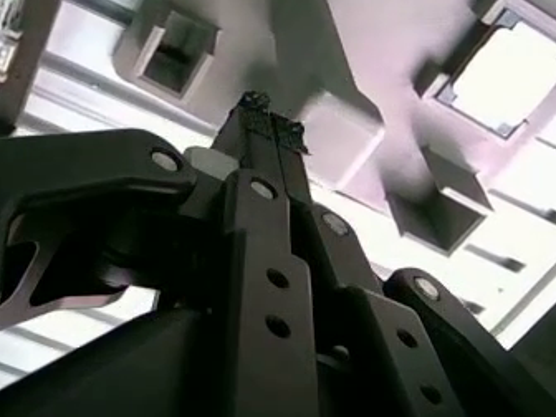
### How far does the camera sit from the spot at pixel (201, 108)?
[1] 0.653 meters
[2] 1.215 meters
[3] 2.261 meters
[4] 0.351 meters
[4]

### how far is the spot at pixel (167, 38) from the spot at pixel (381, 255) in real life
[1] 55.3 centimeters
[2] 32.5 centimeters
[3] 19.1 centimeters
[3]

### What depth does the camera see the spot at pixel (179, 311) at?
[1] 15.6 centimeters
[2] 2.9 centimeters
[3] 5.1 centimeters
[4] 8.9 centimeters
[4]

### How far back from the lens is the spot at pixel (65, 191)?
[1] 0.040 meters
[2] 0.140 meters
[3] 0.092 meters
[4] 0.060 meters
[3]

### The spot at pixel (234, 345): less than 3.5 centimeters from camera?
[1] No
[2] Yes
[1]

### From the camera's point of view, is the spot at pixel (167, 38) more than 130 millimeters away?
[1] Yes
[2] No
[1]

